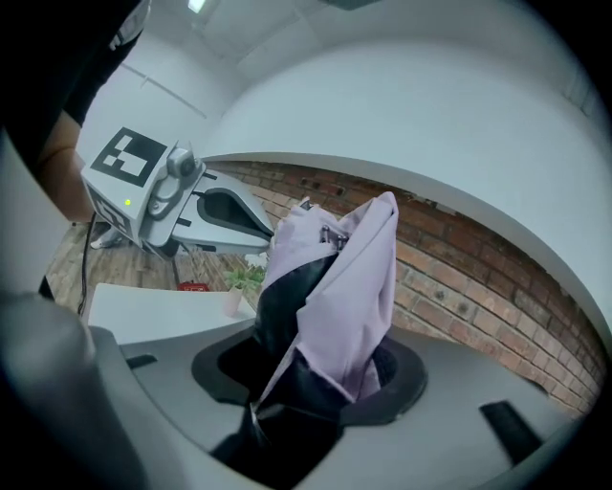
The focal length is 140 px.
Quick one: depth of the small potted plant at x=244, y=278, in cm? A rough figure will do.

49 cm

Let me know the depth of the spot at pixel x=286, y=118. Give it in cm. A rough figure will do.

61 cm

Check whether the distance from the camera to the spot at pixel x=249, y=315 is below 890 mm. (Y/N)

Y

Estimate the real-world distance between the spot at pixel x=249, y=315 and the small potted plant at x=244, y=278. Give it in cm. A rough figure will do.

19 cm

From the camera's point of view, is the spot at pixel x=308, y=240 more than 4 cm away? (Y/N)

Y

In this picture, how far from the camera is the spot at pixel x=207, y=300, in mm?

494 mm

